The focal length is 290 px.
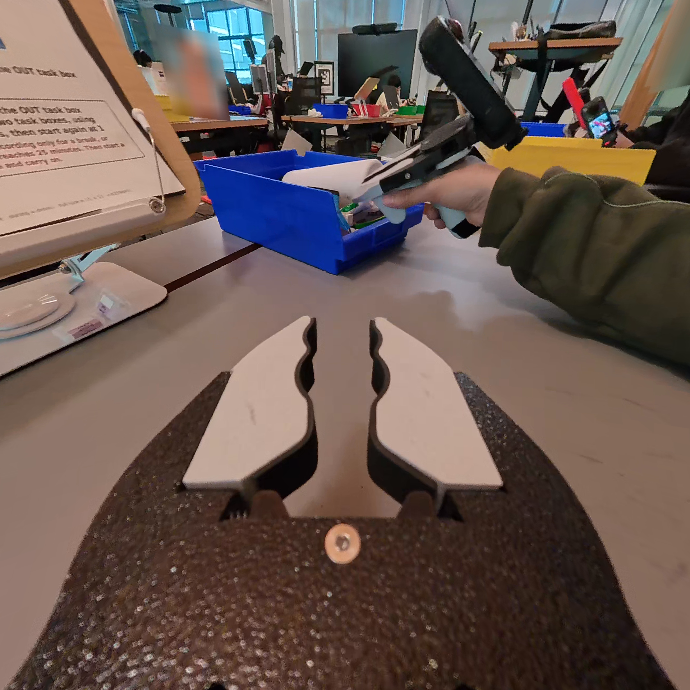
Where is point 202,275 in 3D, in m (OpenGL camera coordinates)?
(-0.186, 0.090, -0.378)

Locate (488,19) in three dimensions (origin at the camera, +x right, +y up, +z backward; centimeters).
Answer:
(241.1, 545.6, -484.9)

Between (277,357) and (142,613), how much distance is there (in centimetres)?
6.7

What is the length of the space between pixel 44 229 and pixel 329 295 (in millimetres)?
238

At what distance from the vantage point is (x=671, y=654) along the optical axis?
123 mm

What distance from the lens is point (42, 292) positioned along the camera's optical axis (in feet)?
1.07

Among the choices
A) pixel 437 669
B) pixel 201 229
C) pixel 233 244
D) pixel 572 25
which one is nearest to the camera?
pixel 437 669

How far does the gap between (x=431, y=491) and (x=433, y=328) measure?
25.1 centimetres

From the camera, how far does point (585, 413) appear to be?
218 mm

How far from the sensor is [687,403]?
22.7cm

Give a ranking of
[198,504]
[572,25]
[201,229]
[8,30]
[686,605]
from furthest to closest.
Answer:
[572,25], [201,229], [8,30], [686,605], [198,504]

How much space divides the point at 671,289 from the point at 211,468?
0.33 meters

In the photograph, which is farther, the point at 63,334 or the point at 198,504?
the point at 63,334

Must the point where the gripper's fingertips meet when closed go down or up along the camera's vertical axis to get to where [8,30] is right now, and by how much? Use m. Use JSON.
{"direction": "up", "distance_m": 0.209}

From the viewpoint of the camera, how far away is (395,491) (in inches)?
2.85

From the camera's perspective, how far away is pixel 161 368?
247 millimetres

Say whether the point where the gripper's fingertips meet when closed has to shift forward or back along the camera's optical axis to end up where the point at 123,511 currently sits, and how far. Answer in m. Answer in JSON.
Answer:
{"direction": "back", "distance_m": 0.086}

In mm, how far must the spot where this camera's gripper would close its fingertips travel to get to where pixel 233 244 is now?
390

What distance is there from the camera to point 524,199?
27.2 centimetres

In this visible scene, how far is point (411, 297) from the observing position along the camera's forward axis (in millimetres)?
344

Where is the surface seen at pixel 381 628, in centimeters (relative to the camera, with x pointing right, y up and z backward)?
(0.5, -4.0, -4.0)

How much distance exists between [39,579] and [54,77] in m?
0.33

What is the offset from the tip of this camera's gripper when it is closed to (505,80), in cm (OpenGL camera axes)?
(131.1, 215.6, -222.7)

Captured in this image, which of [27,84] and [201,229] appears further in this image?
[201,229]

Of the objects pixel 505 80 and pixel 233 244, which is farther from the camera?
pixel 505 80

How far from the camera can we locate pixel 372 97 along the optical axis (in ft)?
12.42

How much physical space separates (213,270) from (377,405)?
37.8cm
